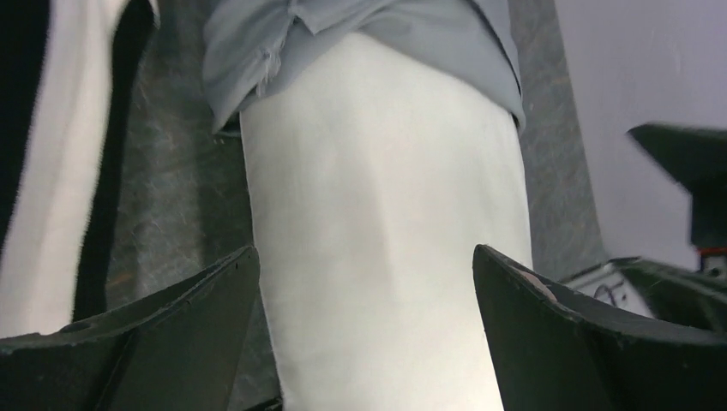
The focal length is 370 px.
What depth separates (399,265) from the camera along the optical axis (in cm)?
28.3

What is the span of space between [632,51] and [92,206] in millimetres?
874

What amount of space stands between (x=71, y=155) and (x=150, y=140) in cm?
15.5

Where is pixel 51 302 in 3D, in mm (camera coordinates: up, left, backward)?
(-58, 193, -223)

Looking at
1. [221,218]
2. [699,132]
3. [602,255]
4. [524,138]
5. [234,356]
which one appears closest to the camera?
[234,356]

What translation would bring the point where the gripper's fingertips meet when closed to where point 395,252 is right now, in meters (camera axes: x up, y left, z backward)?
(-0.016, -0.022, -0.134)

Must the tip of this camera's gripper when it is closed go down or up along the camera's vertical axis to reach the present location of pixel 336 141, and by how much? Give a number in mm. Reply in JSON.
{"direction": "up", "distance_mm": 69}

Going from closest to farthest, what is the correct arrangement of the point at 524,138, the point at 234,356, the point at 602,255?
the point at 234,356
the point at 524,138
the point at 602,255

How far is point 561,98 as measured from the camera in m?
0.743

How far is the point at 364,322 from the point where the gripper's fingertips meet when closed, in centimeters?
14.5

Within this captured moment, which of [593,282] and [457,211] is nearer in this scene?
[457,211]

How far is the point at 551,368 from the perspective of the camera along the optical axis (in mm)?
85

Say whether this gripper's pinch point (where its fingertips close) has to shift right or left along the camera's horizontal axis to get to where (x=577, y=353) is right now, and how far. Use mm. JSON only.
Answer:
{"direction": "right", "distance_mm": 44}

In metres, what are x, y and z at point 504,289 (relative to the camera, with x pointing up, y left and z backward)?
(-0.025, -0.041, -0.112)

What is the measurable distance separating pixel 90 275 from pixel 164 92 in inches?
8.59

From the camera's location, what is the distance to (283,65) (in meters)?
0.288

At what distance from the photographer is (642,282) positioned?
184 mm

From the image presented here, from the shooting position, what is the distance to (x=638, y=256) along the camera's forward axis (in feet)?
2.417

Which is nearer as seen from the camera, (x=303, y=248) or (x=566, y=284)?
(x=303, y=248)

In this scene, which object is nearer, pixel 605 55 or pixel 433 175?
pixel 433 175

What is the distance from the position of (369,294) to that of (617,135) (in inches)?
27.93

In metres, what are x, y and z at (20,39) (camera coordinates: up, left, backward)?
(0.086, 0.180, -0.190)

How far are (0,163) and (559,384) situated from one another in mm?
257

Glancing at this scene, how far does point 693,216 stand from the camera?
0.793 ft

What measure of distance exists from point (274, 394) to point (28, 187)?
0.313 meters

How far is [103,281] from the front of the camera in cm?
26.0

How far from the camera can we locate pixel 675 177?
236mm
